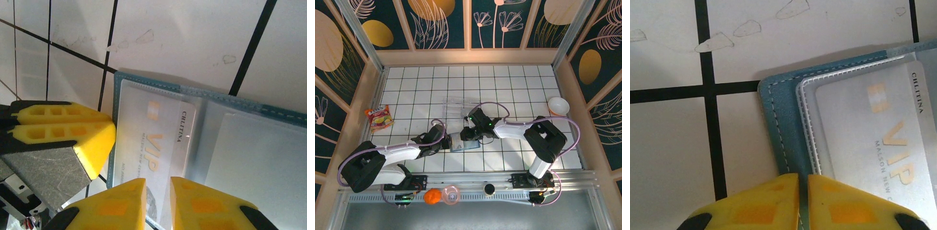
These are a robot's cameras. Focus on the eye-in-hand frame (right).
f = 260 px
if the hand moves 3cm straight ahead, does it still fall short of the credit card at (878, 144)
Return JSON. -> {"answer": false}
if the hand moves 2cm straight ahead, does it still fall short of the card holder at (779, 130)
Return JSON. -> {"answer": false}
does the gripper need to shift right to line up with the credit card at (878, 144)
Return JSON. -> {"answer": true}
